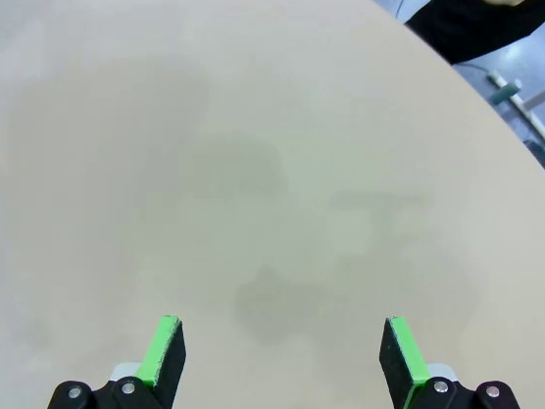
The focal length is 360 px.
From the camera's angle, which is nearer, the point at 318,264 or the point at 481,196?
the point at 318,264

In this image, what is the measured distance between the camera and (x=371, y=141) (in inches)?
11.71

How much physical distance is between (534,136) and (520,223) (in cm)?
161.4

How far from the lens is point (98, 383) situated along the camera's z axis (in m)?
0.229

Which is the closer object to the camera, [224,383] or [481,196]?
[224,383]

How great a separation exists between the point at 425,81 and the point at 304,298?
0.791 feet

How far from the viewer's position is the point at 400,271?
28.0 centimetres

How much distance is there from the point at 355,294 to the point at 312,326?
0.140 ft

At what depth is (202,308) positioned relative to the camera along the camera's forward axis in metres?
0.253

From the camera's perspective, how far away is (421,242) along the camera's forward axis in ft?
0.943

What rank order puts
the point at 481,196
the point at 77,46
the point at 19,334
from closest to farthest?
the point at 19,334 → the point at 77,46 → the point at 481,196

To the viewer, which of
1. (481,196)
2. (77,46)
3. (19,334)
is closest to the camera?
(19,334)

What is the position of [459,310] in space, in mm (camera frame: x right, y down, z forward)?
(169, 95, 281)

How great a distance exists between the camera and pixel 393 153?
0.299 m

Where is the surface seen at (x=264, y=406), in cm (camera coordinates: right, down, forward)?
(-0.8, 15.6, 24.4)

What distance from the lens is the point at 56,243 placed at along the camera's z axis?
0.801ft

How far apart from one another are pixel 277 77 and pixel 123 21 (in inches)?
6.26

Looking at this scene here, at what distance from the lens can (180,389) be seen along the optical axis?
9.40 inches

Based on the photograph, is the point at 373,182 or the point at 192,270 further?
the point at 373,182

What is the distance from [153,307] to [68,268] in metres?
0.076

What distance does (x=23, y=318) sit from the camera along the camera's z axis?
22.8 cm

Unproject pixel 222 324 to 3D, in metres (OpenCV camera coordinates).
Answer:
(-0.038, 0.088, 0.253)

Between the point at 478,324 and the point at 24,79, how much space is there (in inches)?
19.10
